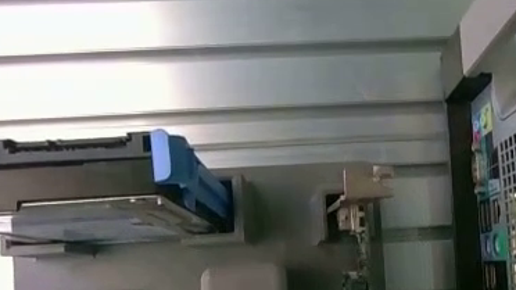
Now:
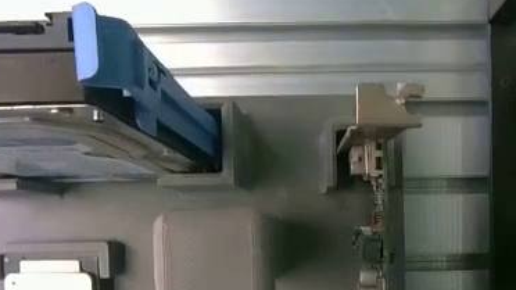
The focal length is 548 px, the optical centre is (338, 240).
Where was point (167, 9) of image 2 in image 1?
[180, 97]
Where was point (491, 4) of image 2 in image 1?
[446, 87]
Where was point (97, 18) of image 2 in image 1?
[169, 138]
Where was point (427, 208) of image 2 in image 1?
[404, 253]
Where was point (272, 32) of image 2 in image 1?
[268, 113]
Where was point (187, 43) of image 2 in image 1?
[198, 124]
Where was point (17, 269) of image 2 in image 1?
out of view
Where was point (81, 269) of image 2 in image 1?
out of view
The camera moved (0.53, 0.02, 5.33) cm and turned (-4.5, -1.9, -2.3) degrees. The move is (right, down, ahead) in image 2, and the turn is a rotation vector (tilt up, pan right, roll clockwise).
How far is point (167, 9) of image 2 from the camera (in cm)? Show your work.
In image 1: (180, 97)
Lens distortion: small
With the camera's turn undone = (180, 97) rotated by (4.5, 1.9, 2.3) degrees = (203, 45)
Shift in x = 203 - 167 = 36 px
Pixels from centre = 203 - 338 = -135 px
Depth = (focal length * move right - pixels from centre * move ahead) / shift = (548 * 0.53 - (-135) * 5.33) / 36 = (290.44 - (-719.55)) / 36 = 1009.99 / 36 = 28.1 cm
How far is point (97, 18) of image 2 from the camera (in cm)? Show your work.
In image 1: (169, 138)
Lens distortion: small
With the camera's turn undone = (169, 138) rotated by (4.5, 1.9, 2.3) degrees = (191, 87)
Shift in x = 191 - 97 = 94 px
Pixels from centre = 191 - 338 = -147 px
Depth = (focal length * move right - pixels from centre * move ahead) / shift = (548 * 0.53 - (-147) * 5.33) / 94 = (290.44 - (-783.51)) / 94 = 1073.95 / 94 = 11.4 cm
